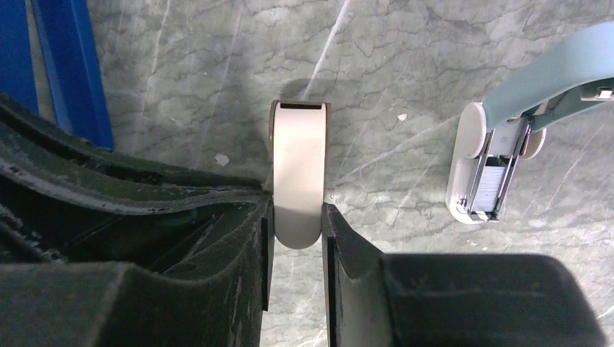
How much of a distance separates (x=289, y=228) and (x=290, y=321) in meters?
0.107

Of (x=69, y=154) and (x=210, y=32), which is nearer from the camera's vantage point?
(x=69, y=154)

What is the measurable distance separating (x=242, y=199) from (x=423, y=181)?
0.097 metres

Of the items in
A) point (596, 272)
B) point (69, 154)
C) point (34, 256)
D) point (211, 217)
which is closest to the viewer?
point (34, 256)

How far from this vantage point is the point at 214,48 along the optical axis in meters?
0.150

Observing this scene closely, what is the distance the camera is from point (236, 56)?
0.496ft

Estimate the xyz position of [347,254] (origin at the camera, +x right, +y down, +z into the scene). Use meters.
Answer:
(0.009, 0.022, 0.083)

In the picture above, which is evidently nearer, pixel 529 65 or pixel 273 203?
pixel 529 65

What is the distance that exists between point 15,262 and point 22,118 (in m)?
0.046

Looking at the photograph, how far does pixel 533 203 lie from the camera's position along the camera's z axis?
0.564 feet

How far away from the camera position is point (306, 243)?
0.475ft

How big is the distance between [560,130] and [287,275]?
0.559ft

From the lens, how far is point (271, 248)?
0.417ft

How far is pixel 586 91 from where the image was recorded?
0.090 metres

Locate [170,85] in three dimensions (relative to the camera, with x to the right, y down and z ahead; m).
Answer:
(-0.072, -0.044, 0.158)

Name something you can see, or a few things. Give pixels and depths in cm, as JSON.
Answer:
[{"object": "stapler", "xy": [299, 166], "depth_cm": 13.5}]

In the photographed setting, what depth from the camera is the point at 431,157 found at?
16.5 cm

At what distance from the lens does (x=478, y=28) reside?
0.462ft
